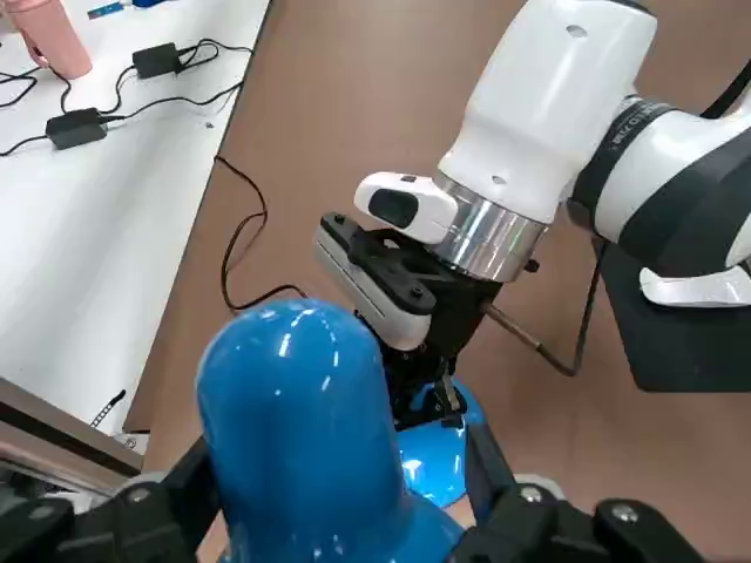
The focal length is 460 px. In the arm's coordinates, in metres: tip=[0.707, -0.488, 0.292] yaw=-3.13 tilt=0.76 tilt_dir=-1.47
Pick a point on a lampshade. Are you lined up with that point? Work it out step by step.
Lampshade: pixel (299, 411)
Where the gripper would land if it went straight down: (353, 435)
Offset right in the picture ≈ -0.005 m
Offset up in the picture ≈ -0.011 m (as if seen from straight overhead; perspective puts the point's pixel above the landing spot)
Picture right, in the arm's axes = (cos(yaw), sin(yaw)) = (cos(-3.13), sin(-3.13)) = (-1.000, -0.012)
Picture up, in the arm's axes = (-sin(yaw), cos(yaw)) = (0.012, -1.000)
Move = offset right × picture right + offset up × picture up = -0.005 × (-1.000, -0.012) + (-0.011) × (0.012, -1.000) = (0.005, 0.011) m
Goal = tip + move = (0.707, -0.488) + (0.005, 0.011) = (0.712, -0.477) m
Length of the move = √(0.005² + 0.011²) = 0.012 m
Lined up (within 0.02 m)? 0.012 < 0.02, so yes
